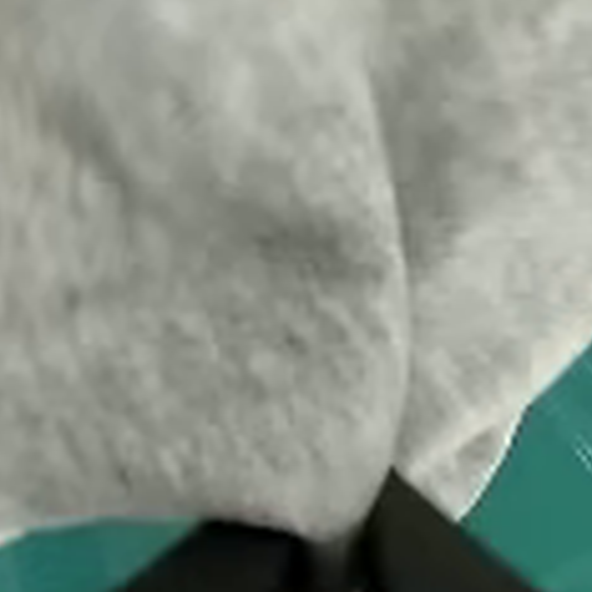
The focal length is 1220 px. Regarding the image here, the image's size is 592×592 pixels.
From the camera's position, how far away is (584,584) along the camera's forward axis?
0.973 ft

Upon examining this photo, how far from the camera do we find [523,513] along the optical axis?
0.920 feet

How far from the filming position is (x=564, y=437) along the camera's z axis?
10.70 inches

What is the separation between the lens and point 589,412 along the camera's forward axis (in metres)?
0.270

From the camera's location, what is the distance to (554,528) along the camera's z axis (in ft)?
0.935
